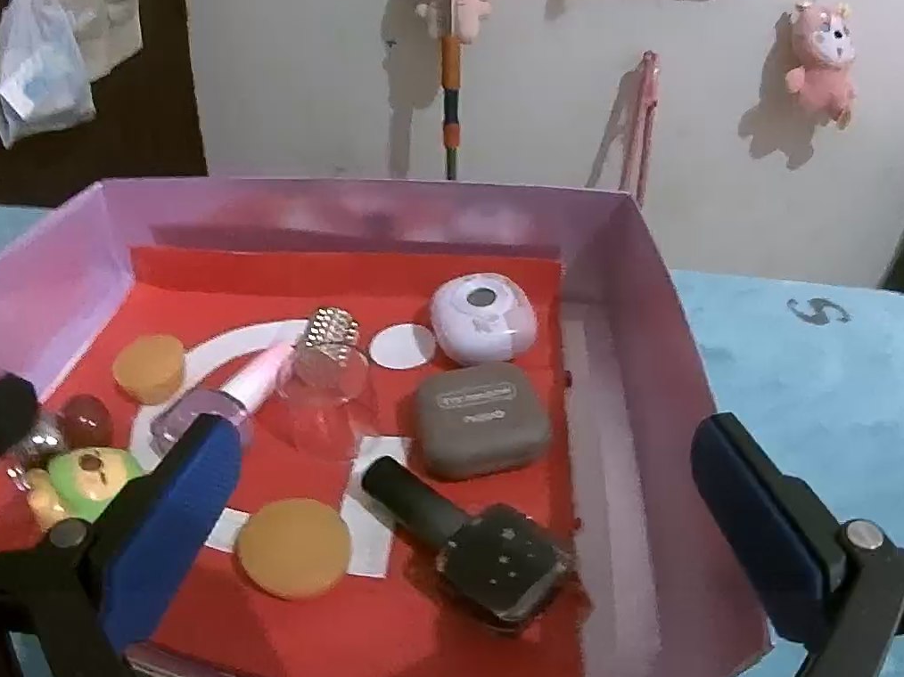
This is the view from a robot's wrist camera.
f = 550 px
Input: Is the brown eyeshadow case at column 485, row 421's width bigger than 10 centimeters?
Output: no
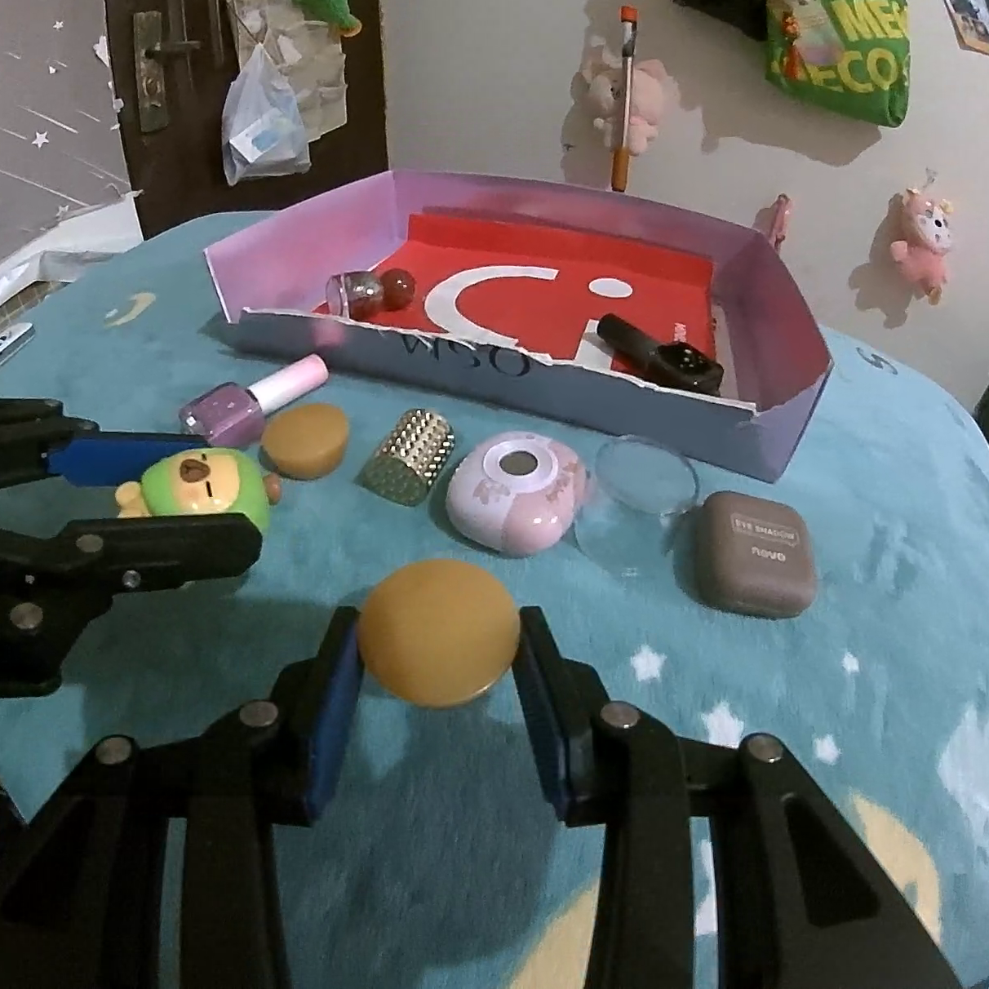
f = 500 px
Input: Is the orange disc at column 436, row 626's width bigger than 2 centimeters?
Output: yes
